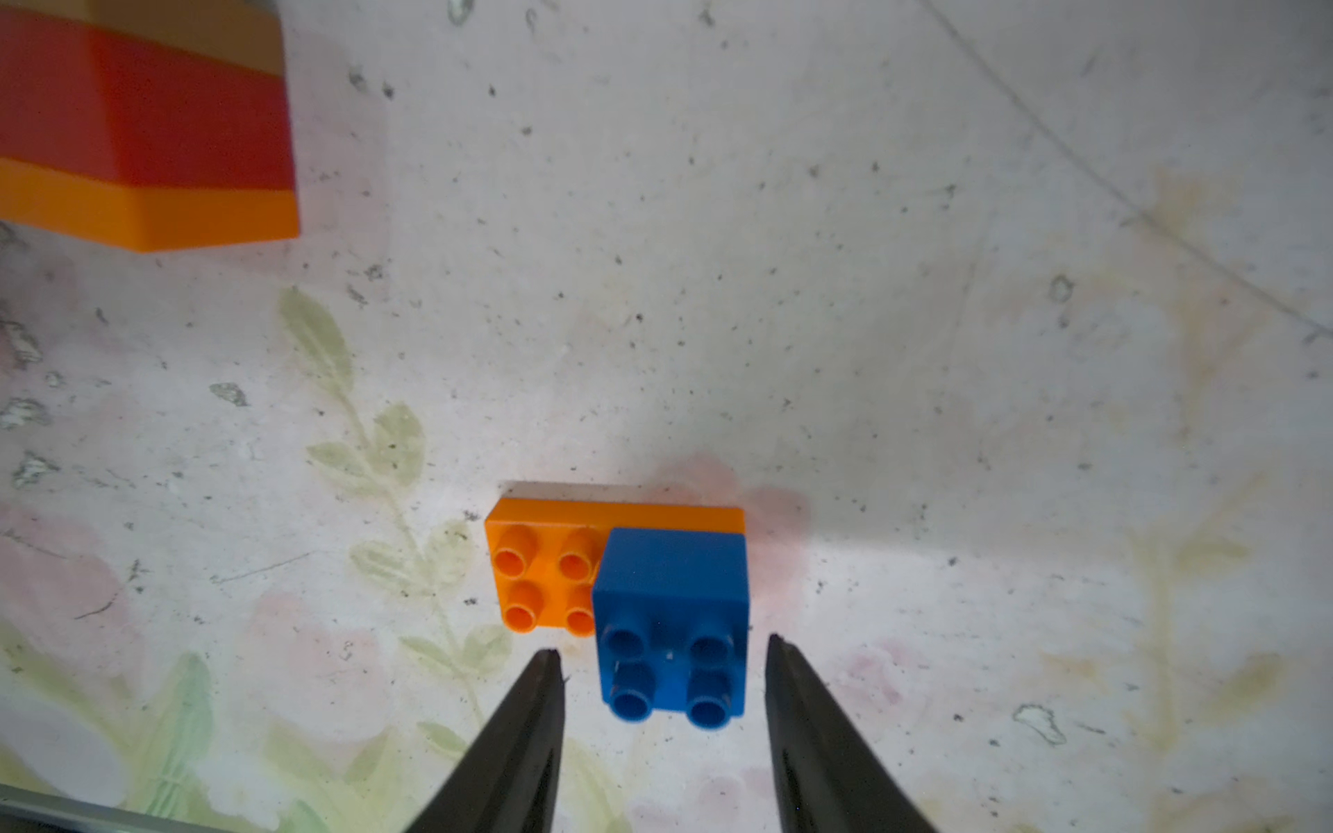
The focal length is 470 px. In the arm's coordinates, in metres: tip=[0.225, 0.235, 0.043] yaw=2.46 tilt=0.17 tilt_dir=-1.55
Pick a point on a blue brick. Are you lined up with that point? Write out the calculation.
Blue brick: pixel (672, 576)
Where the gripper would land: (663, 674)
Error right in the picture: about 0.000 m
Error up in the picture: about 0.017 m
Picture right, in the arm's axes = (cos(yaw), sin(yaw)) = (cos(2.46), sin(2.46)) = (-0.777, 0.630)
Picture up, in the arm's axes = (-sin(yaw), cos(yaw)) = (-0.630, -0.777)
Move = error right * picture right + error up * picture up = 0.000 * (-0.777, 0.630) + 0.017 * (-0.630, -0.777) = (-0.011, -0.013) m
Goal = tip + move = (0.225, 0.235) + (-0.011, -0.013) = (0.214, 0.222) m
Length of the move = sqrt((-0.011)^2 + (-0.013)^2) = 0.017 m
Lined up (within 0.02 m)? 0.017 < 0.02, so yes
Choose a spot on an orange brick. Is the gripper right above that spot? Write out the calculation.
Orange brick: pixel (541, 570)
Where the gripper would land: (663, 674)
Error right in the picture: about -0.033 m
Error up in the picture: about 0.006 m
Picture right, in the arm's axes = (cos(yaw), sin(yaw)) = (cos(2.46), sin(2.46)) = (-0.777, 0.630)
Picture up, in the arm's axes = (-sin(yaw), cos(yaw)) = (-0.630, -0.777)
Move = error right * picture right + error up * picture up = -0.033 * (-0.777, 0.630) + 0.006 * (-0.630, -0.777) = (0.022, -0.025) m
Goal = tip + move = (0.225, 0.235) + (0.022, -0.025) = (0.247, 0.210) m
Length of the move = sqrt(0.022^2 + (-0.025)^2) = 0.033 m
Lined up (within 0.02 m)? 0.033 >= 0.02, so no
